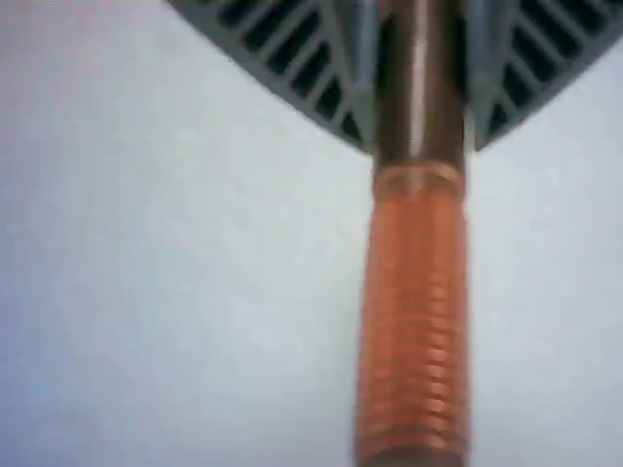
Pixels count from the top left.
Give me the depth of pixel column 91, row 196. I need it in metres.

Approximately 0.165 metres.

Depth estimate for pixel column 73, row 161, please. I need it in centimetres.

The depth is 16.0 centimetres.

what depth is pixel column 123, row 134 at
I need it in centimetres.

Roughly 15.8 centimetres.

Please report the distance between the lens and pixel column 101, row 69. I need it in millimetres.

About 149 millimetres from the camera.

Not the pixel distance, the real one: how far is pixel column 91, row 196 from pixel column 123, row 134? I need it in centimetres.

Approximately 2.7 centimetres.

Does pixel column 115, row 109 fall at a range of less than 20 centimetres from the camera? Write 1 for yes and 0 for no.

1

